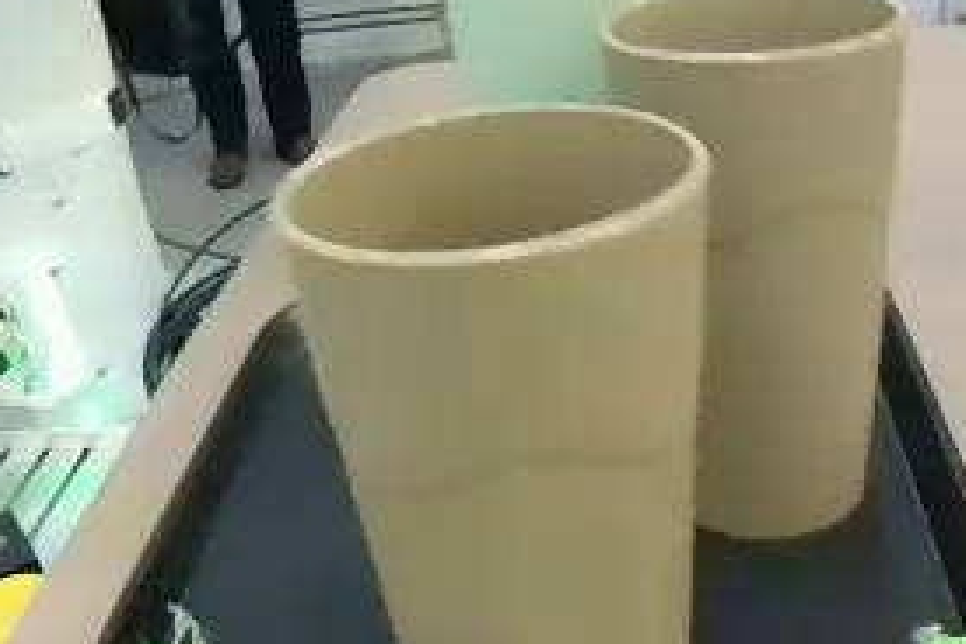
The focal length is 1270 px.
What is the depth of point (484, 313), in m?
0.216
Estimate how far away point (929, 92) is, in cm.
77.4
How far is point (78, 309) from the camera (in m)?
0.780
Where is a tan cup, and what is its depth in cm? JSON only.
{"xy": [502, 264], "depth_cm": 21.0}
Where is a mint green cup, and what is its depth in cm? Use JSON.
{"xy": [533, 8], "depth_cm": 41.0}
